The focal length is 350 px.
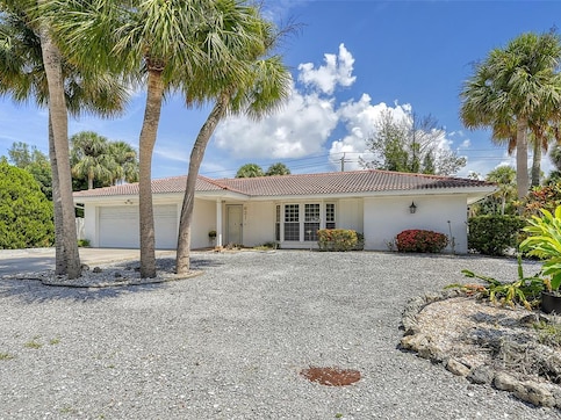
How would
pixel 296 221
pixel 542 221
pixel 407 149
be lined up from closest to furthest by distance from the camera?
pixel 542 221
pixel 296 221
pixel 407 149

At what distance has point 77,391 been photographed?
3.22m

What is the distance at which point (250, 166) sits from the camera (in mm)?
39019

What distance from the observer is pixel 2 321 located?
208 inches

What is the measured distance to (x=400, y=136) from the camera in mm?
31669

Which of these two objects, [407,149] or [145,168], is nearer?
[145,168]

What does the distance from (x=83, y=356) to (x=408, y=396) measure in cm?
359

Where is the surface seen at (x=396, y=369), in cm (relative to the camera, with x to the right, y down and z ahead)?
(124, 172, 376)

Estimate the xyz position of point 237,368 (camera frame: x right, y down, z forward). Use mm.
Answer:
(-470, 1722, 3750)

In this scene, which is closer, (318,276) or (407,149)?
(318,276)

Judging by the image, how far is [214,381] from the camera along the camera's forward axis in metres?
3.45

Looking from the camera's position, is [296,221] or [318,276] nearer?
[318,276]

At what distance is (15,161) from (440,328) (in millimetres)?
53659

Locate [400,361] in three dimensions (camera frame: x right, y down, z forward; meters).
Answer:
(1.35, 1.72, 3.97)

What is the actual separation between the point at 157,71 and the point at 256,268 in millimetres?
6112

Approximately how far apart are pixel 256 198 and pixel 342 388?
14.6m

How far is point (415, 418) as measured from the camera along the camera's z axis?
9.32ft

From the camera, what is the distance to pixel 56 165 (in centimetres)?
889

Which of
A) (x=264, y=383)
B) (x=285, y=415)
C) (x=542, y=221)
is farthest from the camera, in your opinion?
(x=542, y=221)

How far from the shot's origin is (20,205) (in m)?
17.4

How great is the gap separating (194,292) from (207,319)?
198 cm

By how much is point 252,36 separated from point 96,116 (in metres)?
6.56

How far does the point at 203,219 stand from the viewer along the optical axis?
18.5 meters
